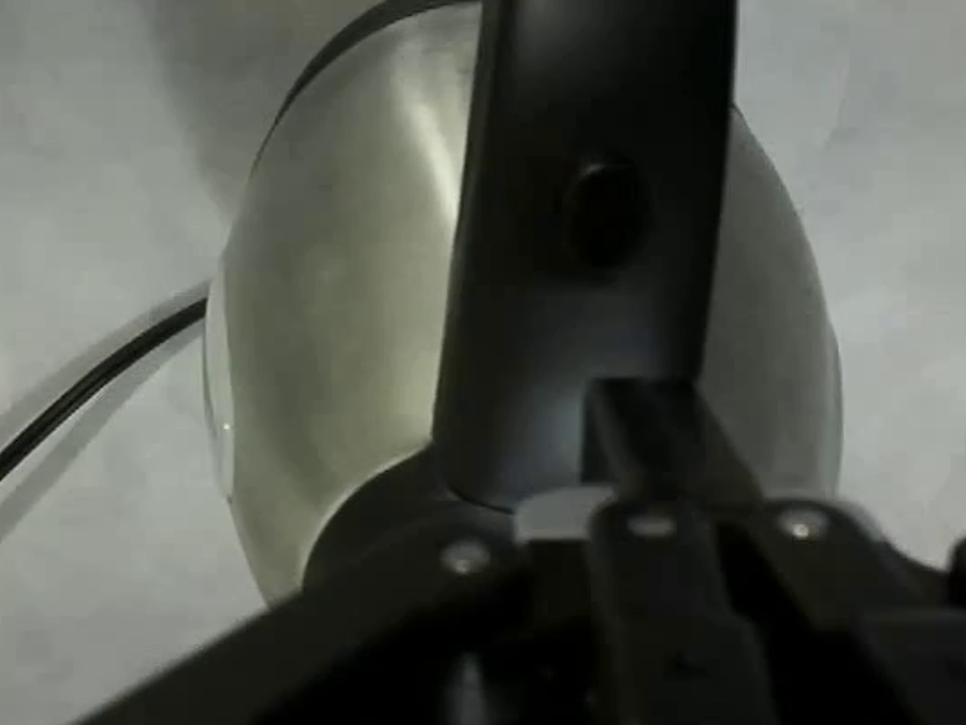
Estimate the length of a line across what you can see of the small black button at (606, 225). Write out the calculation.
Actual span ≈ 1.6 cm
Opposite edges: (599, 162), (612, 267)
Span in the image = √((612 - 599)² + (267 - 162)²) = 106 px
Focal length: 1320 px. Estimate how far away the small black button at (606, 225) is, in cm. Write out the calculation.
Distance = focal length · actual span / span in the image = 1320 · 1.6 / 106 = 19.9 cm
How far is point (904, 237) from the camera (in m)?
0.435
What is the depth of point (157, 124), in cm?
43.2
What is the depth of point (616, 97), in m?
0.201
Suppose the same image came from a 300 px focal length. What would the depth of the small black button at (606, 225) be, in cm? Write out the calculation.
Distance = focal length · actual span / span in the image = 300 · 1.6 / 106 = 4.5 cm
